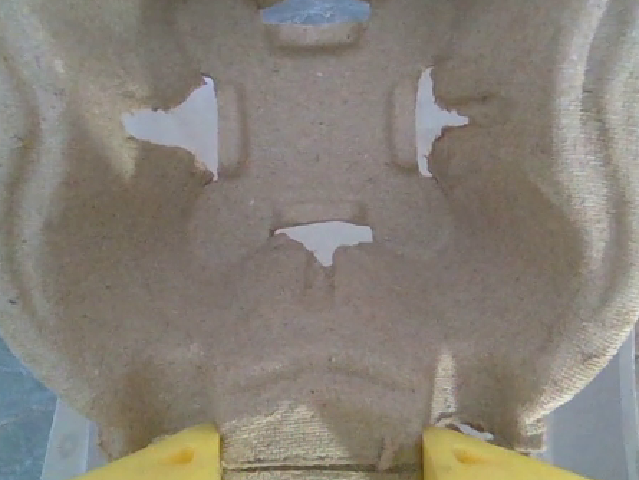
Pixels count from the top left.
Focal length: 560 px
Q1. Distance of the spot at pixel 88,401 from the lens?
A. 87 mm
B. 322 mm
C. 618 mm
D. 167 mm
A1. A

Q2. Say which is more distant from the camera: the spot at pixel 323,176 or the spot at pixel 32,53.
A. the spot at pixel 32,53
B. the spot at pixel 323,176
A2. B

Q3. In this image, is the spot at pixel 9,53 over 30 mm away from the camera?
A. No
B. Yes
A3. B

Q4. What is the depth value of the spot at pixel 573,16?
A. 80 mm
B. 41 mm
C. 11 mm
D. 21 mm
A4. A

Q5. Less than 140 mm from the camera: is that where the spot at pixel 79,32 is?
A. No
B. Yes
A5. B

